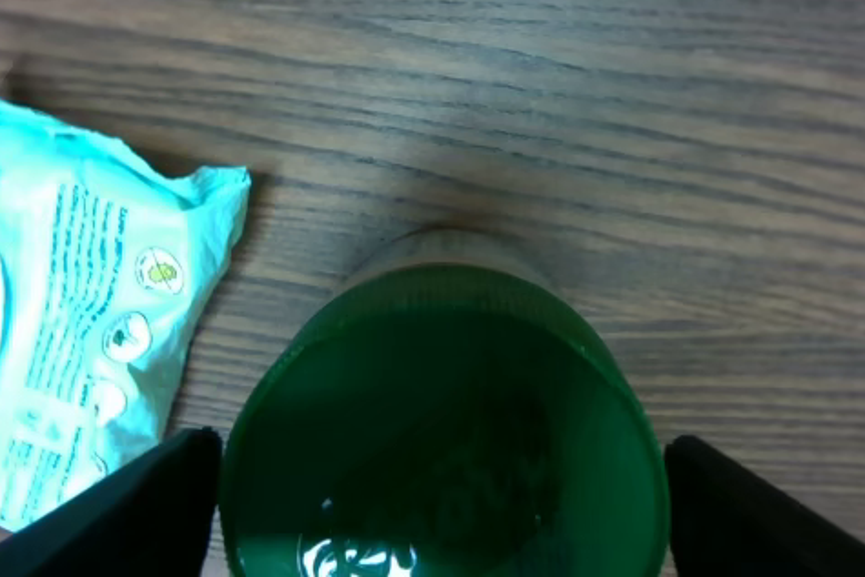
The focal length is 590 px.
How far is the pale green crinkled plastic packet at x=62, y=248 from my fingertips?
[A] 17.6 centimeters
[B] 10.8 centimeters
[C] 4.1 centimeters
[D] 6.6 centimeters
[B]
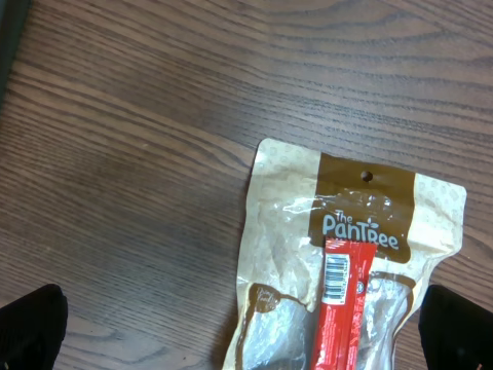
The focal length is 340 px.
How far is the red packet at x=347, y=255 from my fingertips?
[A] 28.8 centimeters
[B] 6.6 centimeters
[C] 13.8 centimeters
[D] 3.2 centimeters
[C]
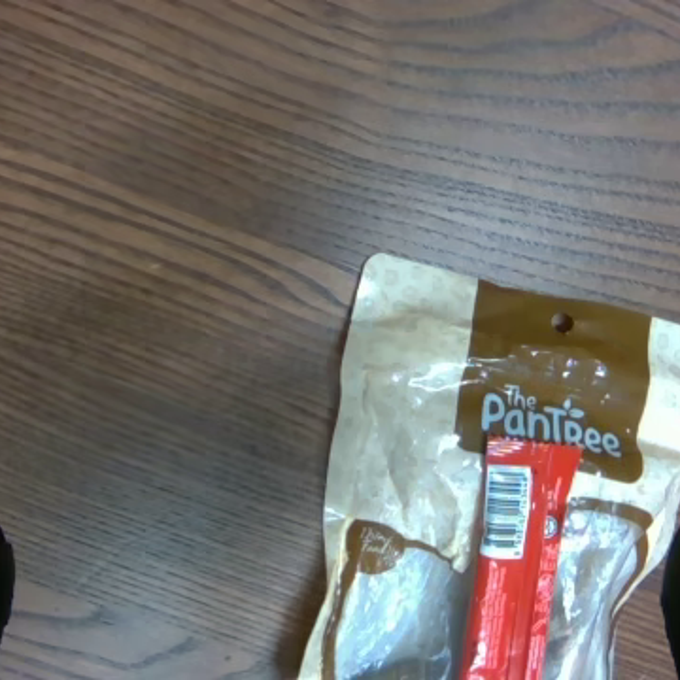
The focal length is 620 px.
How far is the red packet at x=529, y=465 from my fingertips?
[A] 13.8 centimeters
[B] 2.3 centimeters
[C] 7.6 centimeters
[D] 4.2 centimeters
[A]
